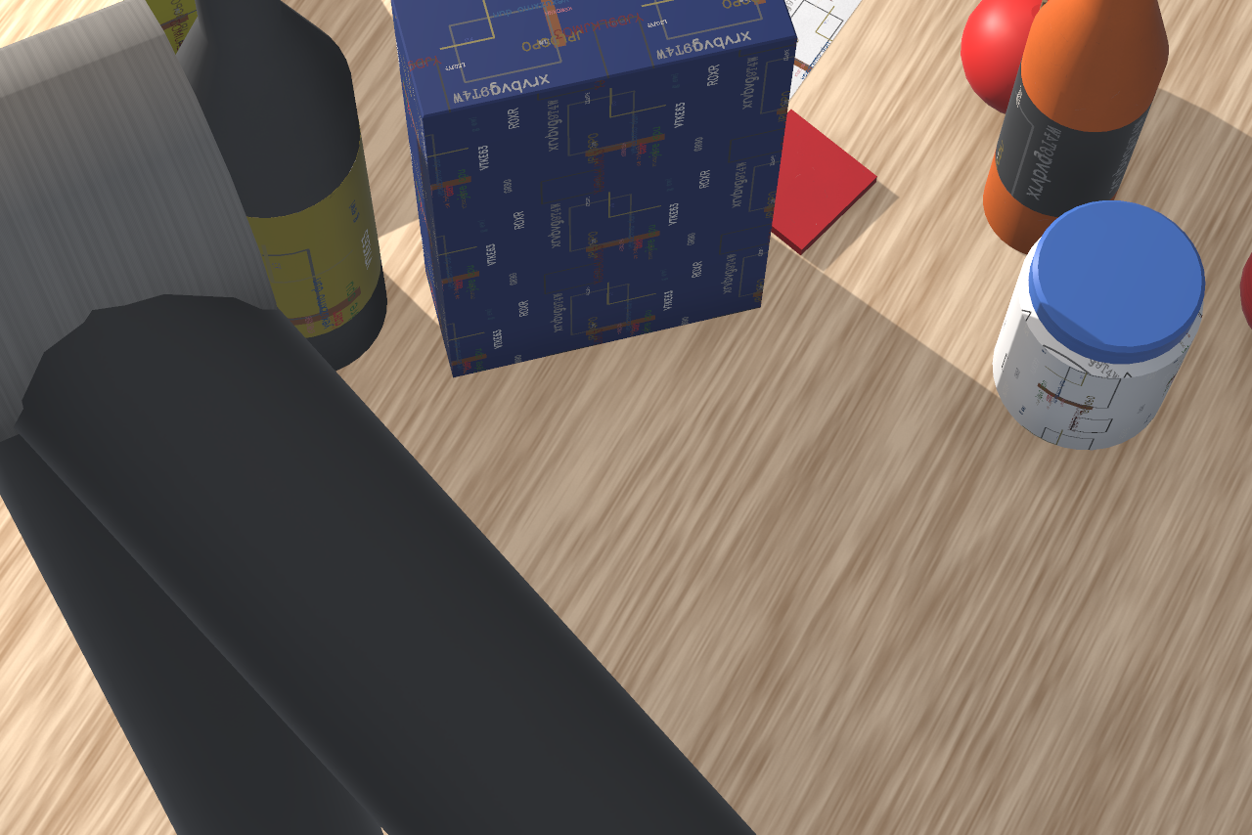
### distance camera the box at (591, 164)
99.7 cm.

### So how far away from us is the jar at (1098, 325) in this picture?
104.2 cm.

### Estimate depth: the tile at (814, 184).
118.0 cm.

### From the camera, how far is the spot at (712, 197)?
104.9 cm.

